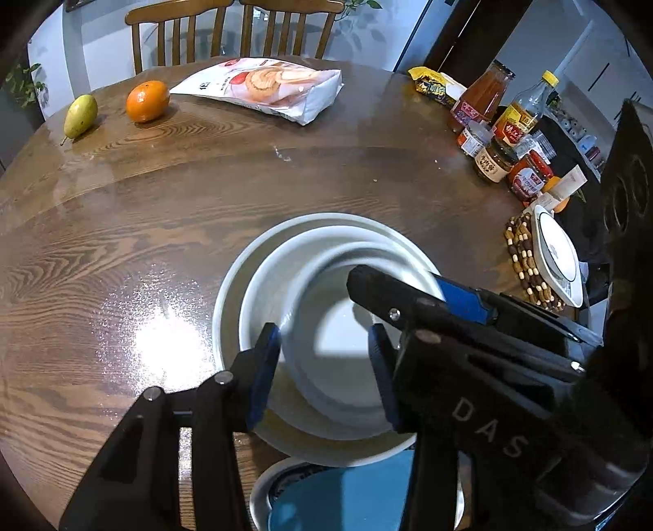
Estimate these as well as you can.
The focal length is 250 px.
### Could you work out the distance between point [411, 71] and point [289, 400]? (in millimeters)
680

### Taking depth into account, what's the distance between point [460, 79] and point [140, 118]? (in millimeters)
3274

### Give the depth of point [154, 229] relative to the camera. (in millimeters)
170

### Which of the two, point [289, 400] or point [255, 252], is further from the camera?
point [255, 252]

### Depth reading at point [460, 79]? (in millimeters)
2017

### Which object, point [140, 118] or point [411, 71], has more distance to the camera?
point [411, 71]

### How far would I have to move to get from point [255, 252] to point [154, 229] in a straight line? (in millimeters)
120

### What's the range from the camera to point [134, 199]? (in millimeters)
175

